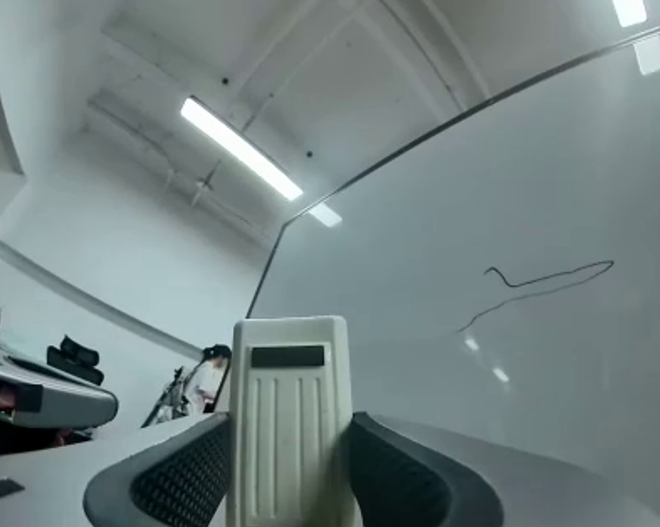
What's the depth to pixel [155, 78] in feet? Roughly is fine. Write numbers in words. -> Six feet
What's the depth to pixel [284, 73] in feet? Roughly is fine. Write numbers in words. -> Six feet
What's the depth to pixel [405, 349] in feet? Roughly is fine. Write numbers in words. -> One foot
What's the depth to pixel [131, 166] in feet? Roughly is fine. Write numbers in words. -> Eight feet
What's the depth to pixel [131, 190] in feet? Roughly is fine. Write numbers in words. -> Eight feet
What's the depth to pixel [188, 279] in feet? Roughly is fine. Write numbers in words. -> Nine feet
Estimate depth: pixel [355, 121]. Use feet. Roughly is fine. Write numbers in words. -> Seven feet
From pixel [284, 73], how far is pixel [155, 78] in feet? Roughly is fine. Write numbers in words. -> Four feet
